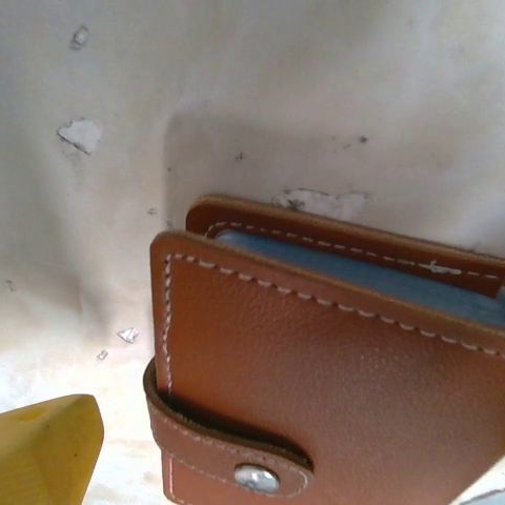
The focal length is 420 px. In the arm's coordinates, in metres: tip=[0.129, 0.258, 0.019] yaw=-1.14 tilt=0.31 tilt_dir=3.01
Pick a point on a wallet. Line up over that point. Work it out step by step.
Wallet: pixel (340, 363)
Spot straight below the gripper: (304, 413)
Error right in the picture ≈ 0.007 m
Error up in the picture ≈ 0.033 m
Picture right, in the arm's axes = (cos(yaw), sin(yaw)) = (cos(-1.14), sin(-1.14)) = (0.418, -0.909)
Picture up, in the arm's axes = (-sin(yaw), cos(yaw)) = (0.909, 0.418)
Move = error right * picture right + error up * picture up = 0.007 * (0.418, -0.909) + 0.033 * (0.909, 0.418) = (0.033, 0.007) m
Target = tip + move = (0.129, 0.258) + (0.033, 0.007) = (0.162, 0.265) m
Length of the move = sqrt(0.033^2 + 0.007^2) = 0.034 m
Lined up before moving (within 0.02 m)? 0.034 >= 0.02, so no
